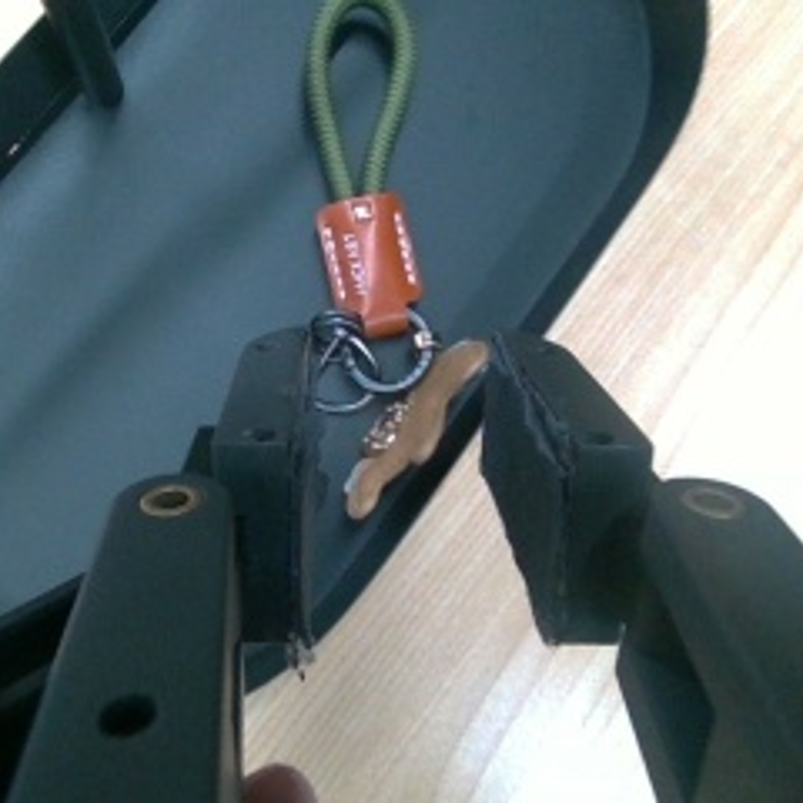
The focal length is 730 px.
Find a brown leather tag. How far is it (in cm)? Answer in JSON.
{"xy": [363, 225], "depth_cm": 20.8}
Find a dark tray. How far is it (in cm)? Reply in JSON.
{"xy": [81, 252], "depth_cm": 20.9}
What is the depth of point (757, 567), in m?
0.065
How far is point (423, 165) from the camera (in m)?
0.222
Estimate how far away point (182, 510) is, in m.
0.075
